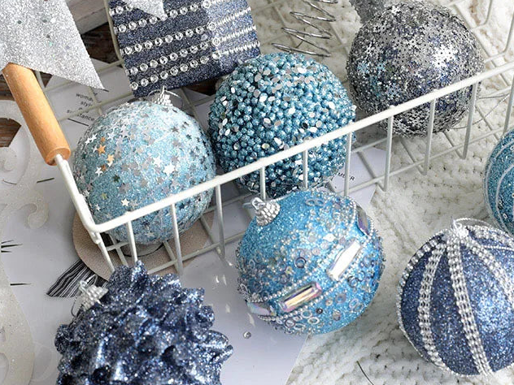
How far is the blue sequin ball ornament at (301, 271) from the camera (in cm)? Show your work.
Endpoints: (236, 262), (383, 262)
Actual size: about 10.3 cm
Size in pixels = 383 - 236 = 147 px
Focal length: about 1020 px
Distance from the camera = focal length * actual size / size in pixels = 1020 * 10.3 / 147 = 71.5 cm
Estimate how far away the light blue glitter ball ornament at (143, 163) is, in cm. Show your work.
Endpoints: (143, 100), (143, 245)
Actual size: about 10.6 cm
Size in pixels = 245 - 100 = 145 px
Distance from the camera = focal length * actual size / size in pixels = 1020 * 10.6 / 145 = 74.6 cm
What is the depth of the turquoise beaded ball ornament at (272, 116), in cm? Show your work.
Endpoints: (208, 118), (355, 118)
Actual size: about 11.0 cm
Size in pixels = 355 - 208 = 147 px
Distance from the camera = focal length * actual size / size in pixels = 1020 * 11.0 / 147 = 76.3 cm
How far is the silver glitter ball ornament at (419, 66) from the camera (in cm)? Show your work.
Endpoints: (346, 67), (483, 67)
Actual size: about 10.7 cm
Size in pixels = 483 - 346 = 137 px
Distance from the camera = focal length * actual size / size in pixels = 1020 * 10.7 / 137 = 79.7 cm
